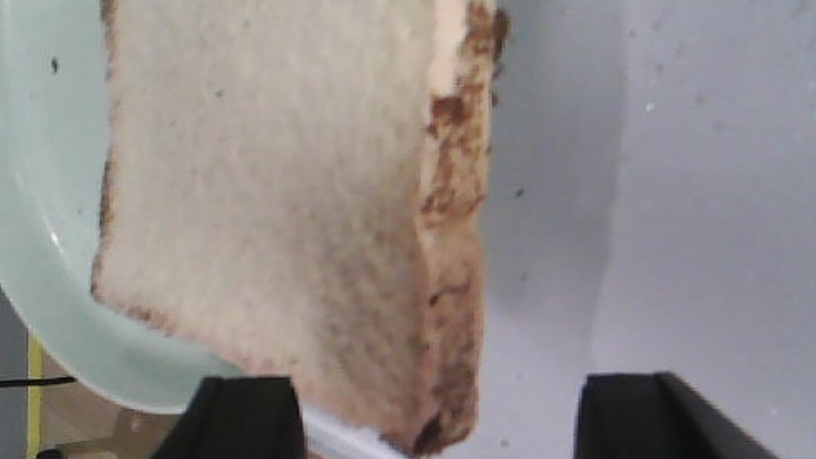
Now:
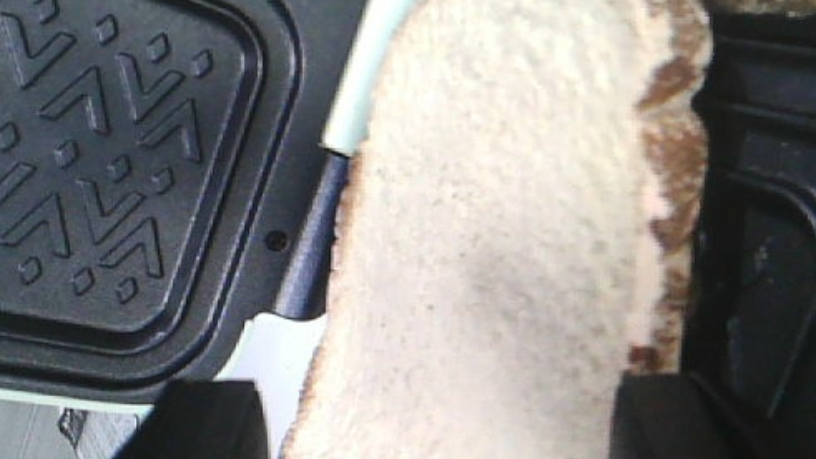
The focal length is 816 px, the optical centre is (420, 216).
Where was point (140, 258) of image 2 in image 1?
out of view
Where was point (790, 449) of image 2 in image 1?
on the gripper
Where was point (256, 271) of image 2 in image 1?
out of view
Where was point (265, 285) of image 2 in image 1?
out of view
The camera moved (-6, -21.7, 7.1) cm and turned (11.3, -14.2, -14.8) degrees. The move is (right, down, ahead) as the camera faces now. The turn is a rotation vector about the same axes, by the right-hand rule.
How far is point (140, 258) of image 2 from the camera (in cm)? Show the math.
In image 1: out of view, so can't triangulate
Depth ≈ 22.5 cm
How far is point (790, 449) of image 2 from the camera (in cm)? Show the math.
In image 1: it moves with the camera, so can't triangulate
Depth ≈ 9.1 cm
